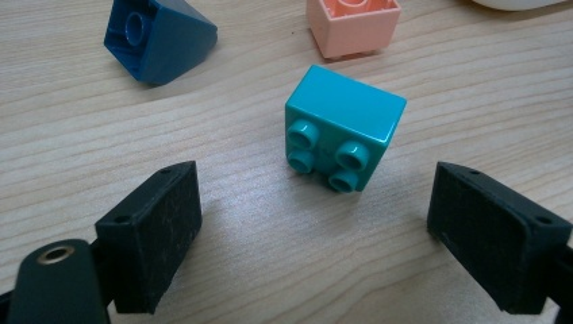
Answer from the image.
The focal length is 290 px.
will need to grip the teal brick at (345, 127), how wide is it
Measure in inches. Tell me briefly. My estimate is 1.2 inches.
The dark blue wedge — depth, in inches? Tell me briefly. 4.5 inches.
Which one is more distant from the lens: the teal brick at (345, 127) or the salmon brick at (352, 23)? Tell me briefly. I think the salmon brick.
